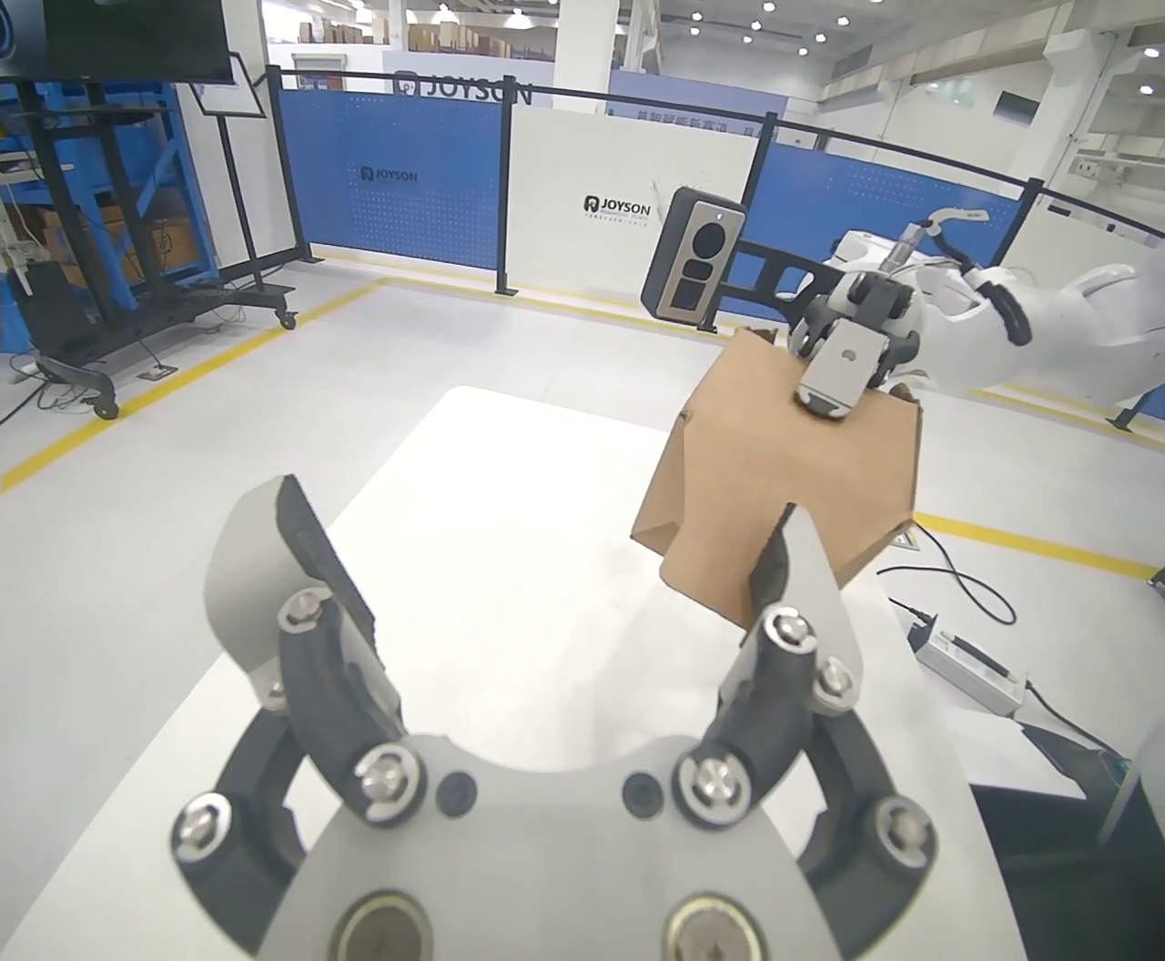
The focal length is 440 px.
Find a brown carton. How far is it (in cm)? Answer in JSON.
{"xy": [746, 451], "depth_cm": 14.5}
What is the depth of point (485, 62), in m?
2.922
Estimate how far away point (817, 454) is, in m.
0.142
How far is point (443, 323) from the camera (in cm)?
250.4
